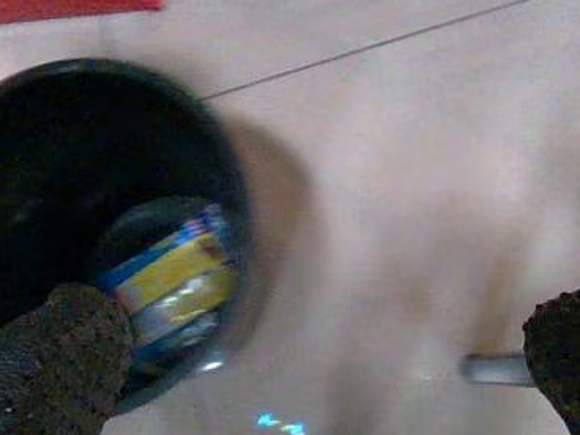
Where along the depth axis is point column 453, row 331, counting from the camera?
It's about 63.0 cm away.
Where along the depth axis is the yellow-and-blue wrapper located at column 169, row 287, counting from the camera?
It's about 62.4 cm away.
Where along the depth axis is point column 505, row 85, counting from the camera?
It's about 66.9 cm away.
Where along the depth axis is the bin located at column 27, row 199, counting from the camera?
It's about 57.0 cm away.
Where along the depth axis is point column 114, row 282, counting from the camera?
It's about 63.4 cm away.
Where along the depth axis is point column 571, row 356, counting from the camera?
It's about 9.1 cm away.
